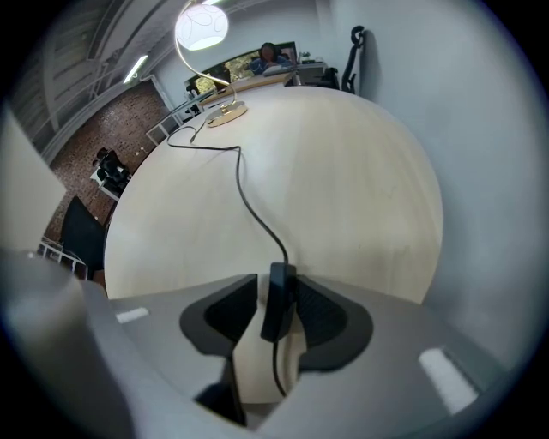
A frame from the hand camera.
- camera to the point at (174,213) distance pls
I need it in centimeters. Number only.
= 19
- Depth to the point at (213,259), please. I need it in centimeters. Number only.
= 13
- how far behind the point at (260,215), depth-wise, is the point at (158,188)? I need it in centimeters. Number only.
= 11
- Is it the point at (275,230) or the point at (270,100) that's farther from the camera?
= point at (270,100)
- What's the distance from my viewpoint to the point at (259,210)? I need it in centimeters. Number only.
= 15
